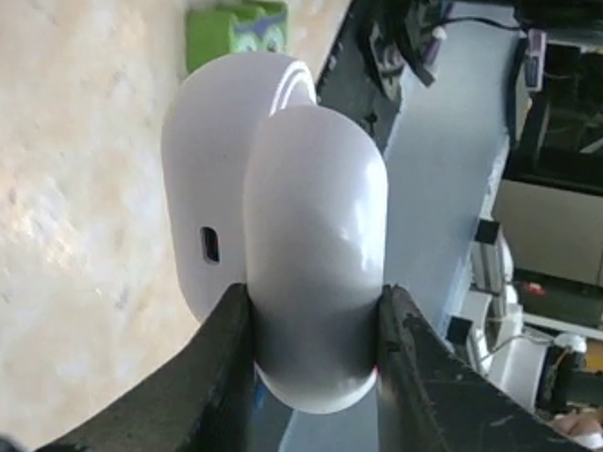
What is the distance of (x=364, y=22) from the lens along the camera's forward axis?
0.439 m

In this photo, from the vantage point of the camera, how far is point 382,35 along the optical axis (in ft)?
1.494

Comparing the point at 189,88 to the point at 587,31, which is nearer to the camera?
the point at 189,88

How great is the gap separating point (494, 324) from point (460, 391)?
41.72 inches

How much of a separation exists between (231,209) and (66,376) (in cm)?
15.0

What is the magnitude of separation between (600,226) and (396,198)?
15.170 ft

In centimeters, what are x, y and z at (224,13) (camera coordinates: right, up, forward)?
(-2.8, 7.6, 28.0)

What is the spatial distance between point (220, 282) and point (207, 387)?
0.170 ft

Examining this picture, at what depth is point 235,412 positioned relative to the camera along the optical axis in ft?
0.333

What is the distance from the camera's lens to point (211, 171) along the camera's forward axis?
135mm

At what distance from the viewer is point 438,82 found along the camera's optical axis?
2.049 ft

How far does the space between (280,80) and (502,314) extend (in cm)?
102.0

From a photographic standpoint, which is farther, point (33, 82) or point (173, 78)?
point (173, 78)

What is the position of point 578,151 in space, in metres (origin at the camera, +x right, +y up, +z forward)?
(1.814, 0.489, 5.084)

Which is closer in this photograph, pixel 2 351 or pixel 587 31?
pixel 2 351

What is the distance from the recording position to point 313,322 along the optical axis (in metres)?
0.130

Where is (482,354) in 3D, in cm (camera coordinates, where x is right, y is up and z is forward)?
(23.3, -16.5, 100.9)

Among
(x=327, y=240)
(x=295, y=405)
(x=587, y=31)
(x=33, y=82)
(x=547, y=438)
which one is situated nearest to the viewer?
(x=547, y=438)

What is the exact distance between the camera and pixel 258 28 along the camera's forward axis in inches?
11.61

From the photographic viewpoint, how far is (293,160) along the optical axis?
4.74 inches

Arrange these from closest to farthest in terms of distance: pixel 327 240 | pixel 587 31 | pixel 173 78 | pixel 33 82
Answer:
pixel 327 240, pixel 33 82, pixel 173 78, pixel 587 31

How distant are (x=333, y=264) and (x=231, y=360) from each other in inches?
1.00

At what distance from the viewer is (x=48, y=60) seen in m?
0.221
